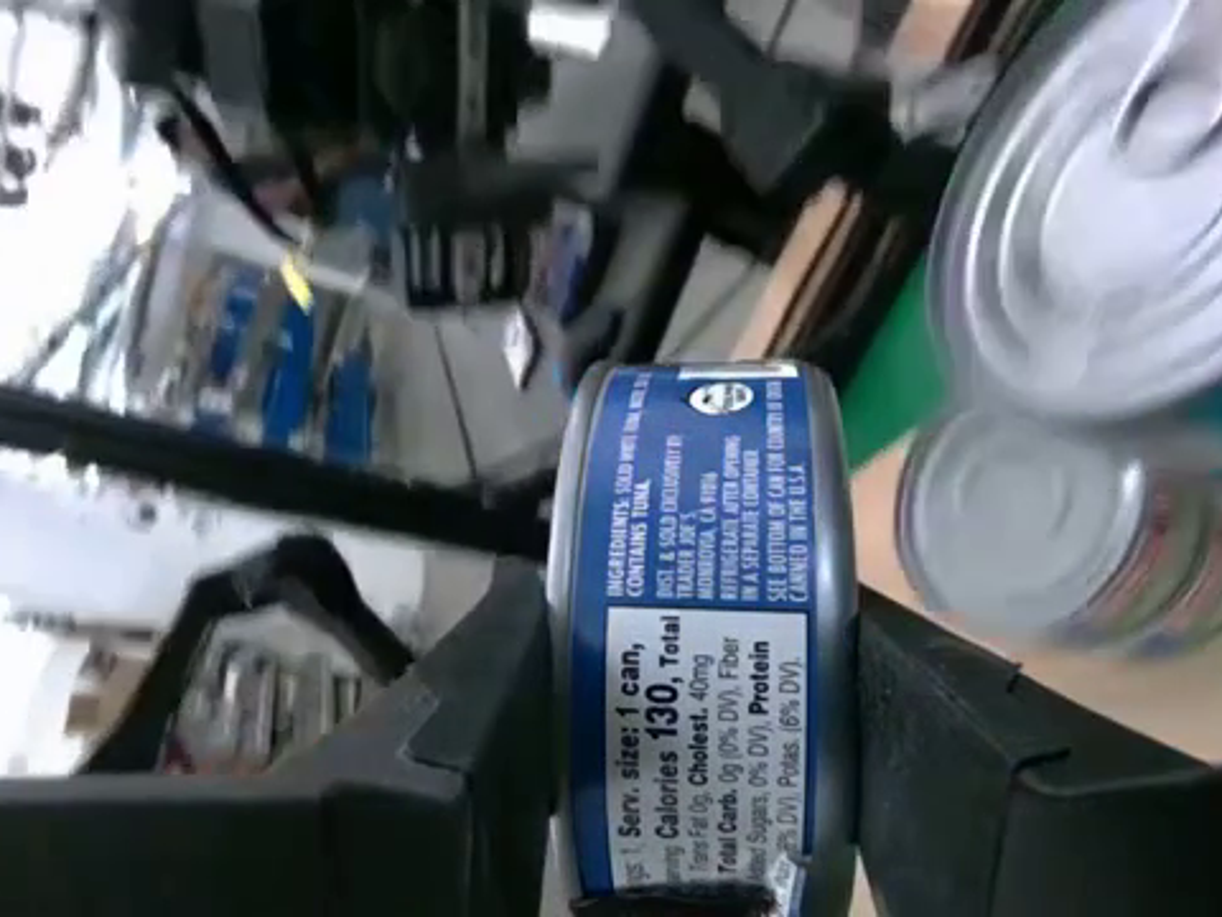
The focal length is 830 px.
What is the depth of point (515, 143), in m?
0.318
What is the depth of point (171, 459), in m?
0.585
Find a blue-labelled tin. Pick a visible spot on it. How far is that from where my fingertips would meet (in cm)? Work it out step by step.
Where the fingertips would meet: pixel (683, 606), depth ≈ 10.9 cm
Blue-labelled tin: pixel (696, 635), depth ≈ 8.9 cm
Ahead = object depth − fingertip depth = 8.9 − 10.9 = -2.0 cm
Right of the fingertips ≈ 0.0 cm
Down from the fingertips ≈ 0.0 cm
Distance = √(ahead² + right² + down²) = √((-2.0)² + 0.0² + 0.0²) = 2.0 cm
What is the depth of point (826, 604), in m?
0.090
